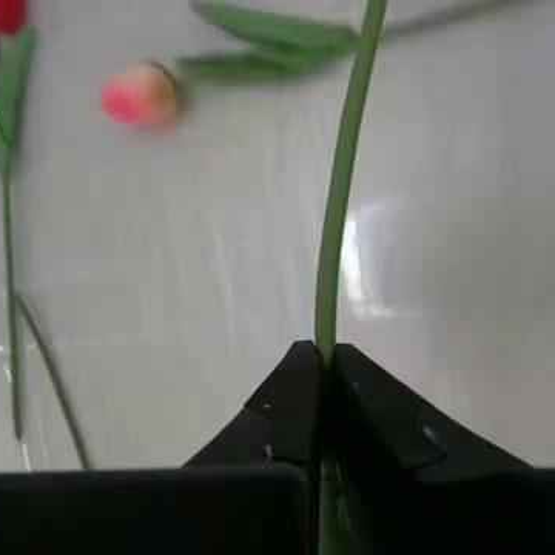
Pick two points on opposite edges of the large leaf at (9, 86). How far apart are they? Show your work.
Actual size ≈ 6.7 cm
Endpoints: (1, 129), (20, 31)
Size in pixels = √((20 − 1)² + (129 − 31)²) = 100 px
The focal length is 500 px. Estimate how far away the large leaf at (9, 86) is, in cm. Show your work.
Depth = focal length × actual size / size in pixels = 500 × 6.7 / 100 = 33.5 cm
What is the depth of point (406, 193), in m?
0.256
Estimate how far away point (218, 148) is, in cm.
29.3
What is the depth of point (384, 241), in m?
0.262
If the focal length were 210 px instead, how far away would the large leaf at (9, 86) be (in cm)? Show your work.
Depth = focal length × actual size / size in pixels = 210 × 6.7 / 100 = 14.1 cm
